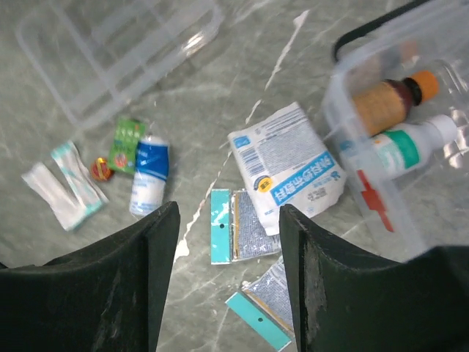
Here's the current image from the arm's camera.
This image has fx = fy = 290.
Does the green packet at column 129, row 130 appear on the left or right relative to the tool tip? left
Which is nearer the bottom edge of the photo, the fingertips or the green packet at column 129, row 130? the fingertips
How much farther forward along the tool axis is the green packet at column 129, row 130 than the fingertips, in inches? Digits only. 6
